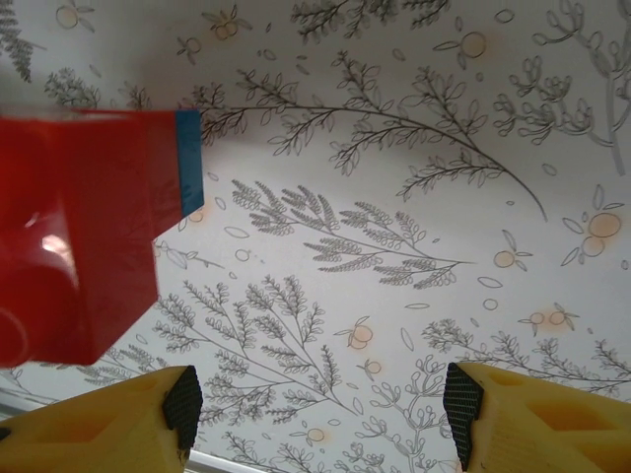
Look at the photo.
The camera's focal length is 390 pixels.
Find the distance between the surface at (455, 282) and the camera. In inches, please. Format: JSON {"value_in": 6.9}
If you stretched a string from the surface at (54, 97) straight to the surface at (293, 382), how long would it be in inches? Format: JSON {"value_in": 6.8}
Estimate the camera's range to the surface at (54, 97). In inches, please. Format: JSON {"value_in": 6.4}
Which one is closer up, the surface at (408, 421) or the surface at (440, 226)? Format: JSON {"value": "surface at (440, 226)"}
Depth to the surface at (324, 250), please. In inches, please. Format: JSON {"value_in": 6.9}
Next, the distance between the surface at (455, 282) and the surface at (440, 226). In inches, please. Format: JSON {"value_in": 1.1}
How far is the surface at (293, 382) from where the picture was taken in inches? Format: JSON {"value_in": 7.9}
